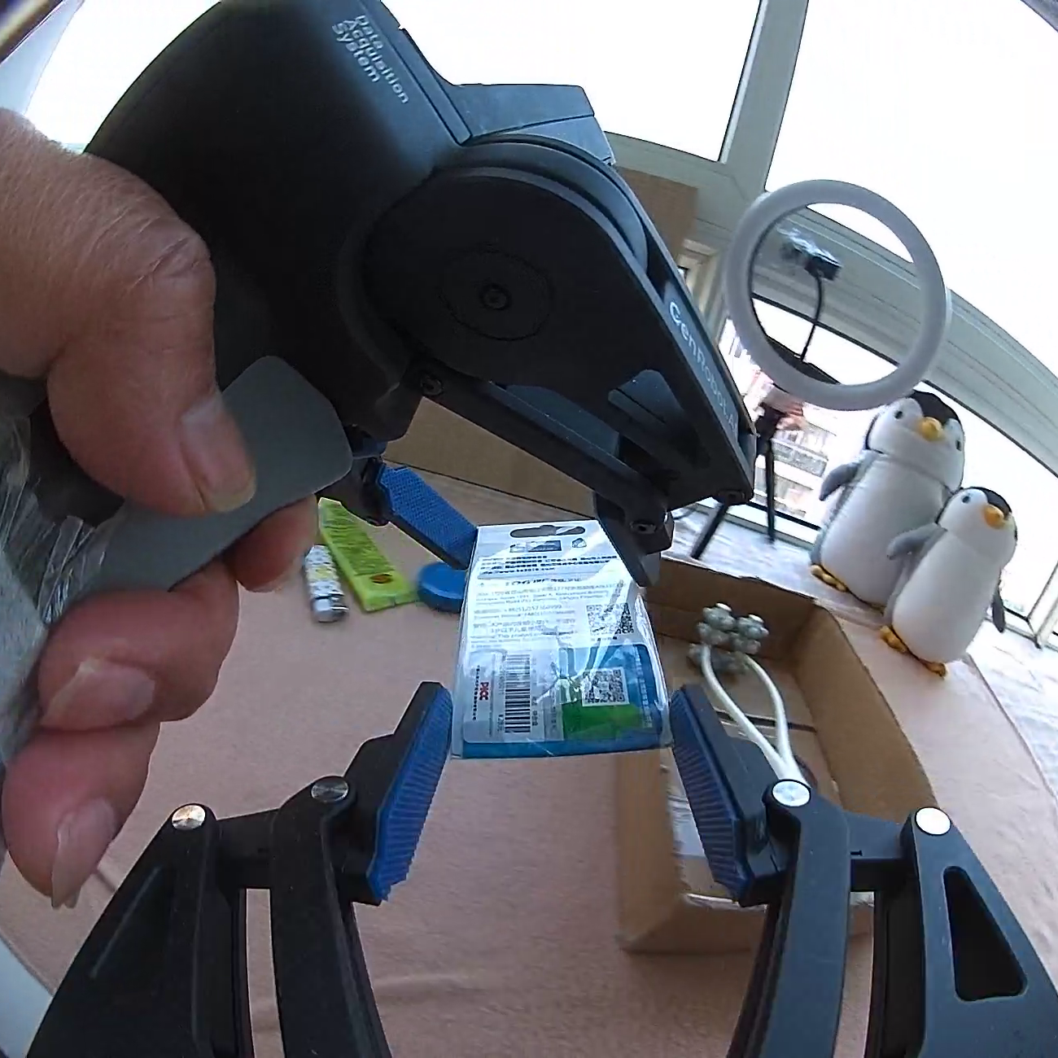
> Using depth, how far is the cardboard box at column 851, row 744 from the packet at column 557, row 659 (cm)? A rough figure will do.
26 cm
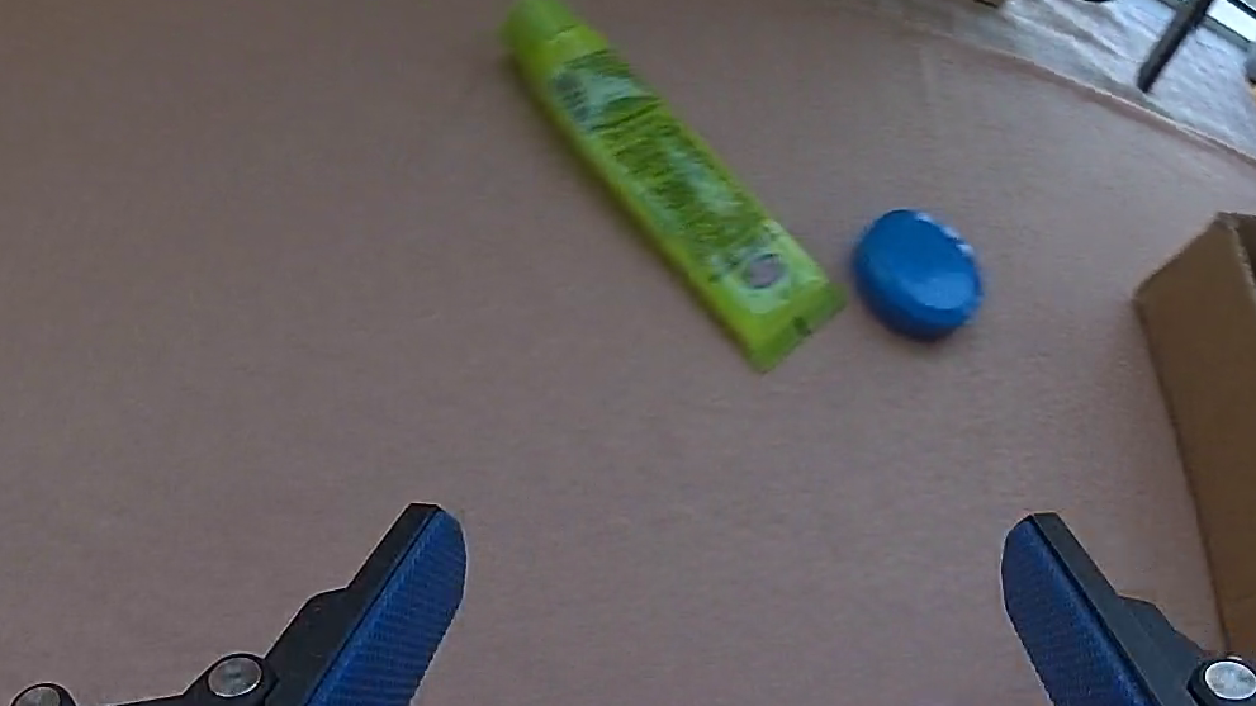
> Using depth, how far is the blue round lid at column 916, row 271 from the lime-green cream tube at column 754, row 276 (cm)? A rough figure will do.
6 cm
